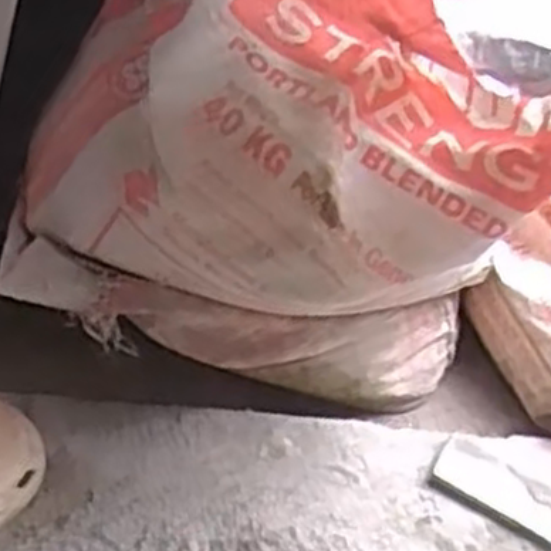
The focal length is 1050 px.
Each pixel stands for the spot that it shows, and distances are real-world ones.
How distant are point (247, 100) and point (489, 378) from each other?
1.237 ft

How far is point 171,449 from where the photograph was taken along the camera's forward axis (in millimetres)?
785

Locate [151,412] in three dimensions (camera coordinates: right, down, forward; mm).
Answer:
(-94, 103, 797)

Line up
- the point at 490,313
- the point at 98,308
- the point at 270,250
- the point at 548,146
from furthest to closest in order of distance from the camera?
the point at 490,313 → the point at 98,308 → the point at 270,250 → the point at 548,146

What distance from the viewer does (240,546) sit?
2.305 feet

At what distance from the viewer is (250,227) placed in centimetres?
64.6

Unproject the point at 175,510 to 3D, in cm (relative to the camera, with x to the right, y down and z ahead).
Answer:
(-6.9, 16.1, 73.1)

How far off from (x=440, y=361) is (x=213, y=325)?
0.21 metres

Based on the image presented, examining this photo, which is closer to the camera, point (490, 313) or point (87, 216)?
point (87, 216)

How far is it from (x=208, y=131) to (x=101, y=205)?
0.10 meters

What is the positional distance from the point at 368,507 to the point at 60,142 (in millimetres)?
344

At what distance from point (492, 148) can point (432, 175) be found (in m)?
0.04

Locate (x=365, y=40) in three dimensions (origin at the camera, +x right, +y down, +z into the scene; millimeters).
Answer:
(50, -131, 581)

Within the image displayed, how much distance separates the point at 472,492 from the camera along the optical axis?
2.586 ft

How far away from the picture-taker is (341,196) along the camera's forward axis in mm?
625

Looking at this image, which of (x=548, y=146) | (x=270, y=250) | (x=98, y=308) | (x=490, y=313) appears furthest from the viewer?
(x=490, y=313)

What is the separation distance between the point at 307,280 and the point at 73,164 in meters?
0.18

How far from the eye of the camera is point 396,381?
0.83 meters

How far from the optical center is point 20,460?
71.7 centimetres

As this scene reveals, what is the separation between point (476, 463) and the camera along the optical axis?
2.624 feet

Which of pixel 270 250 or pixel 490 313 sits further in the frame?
pixel 490 313

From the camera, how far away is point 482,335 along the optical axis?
2.812ft

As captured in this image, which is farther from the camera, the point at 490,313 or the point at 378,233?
the point at 490,313
